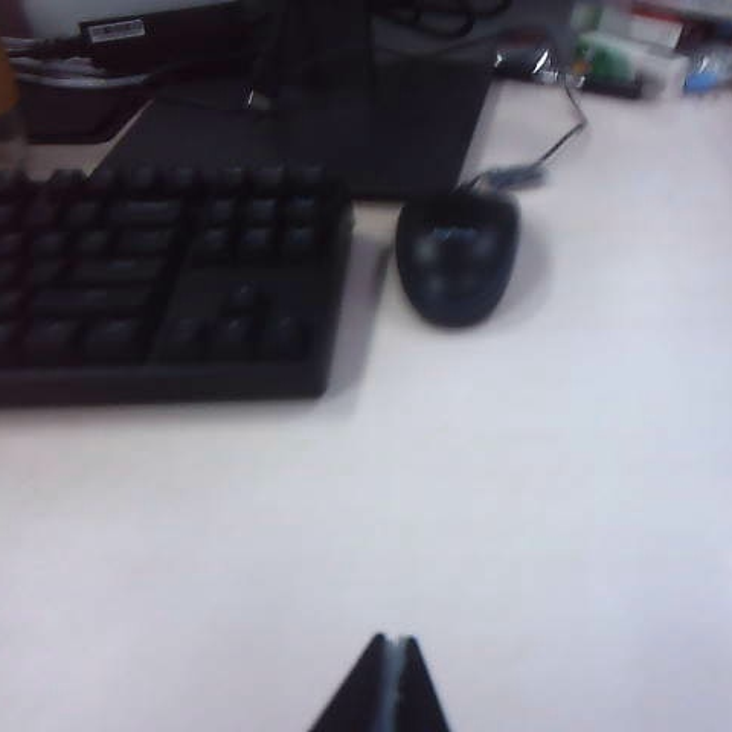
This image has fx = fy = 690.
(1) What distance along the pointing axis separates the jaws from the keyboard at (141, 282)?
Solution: 211 mm
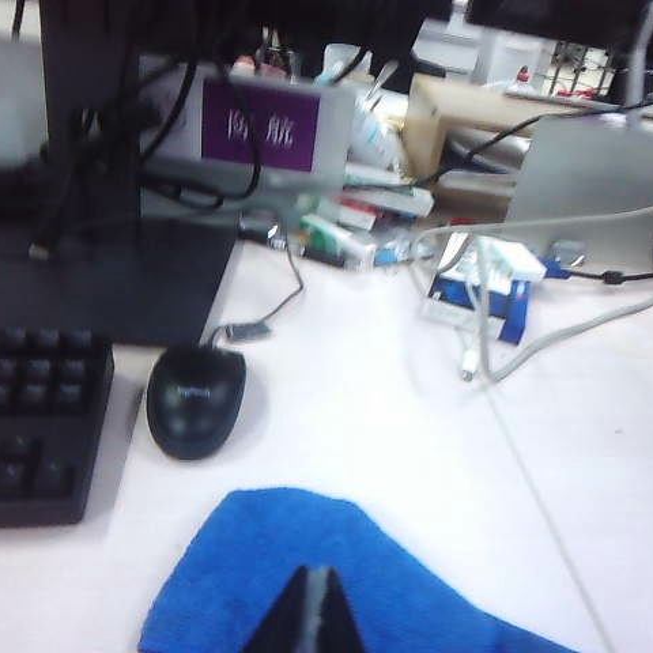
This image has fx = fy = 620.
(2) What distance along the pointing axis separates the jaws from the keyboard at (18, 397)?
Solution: 233 mm
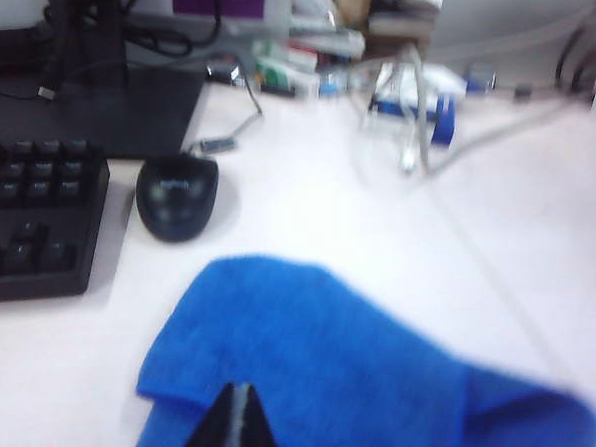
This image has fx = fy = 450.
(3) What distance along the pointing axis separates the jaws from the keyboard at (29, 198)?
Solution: 206 mm
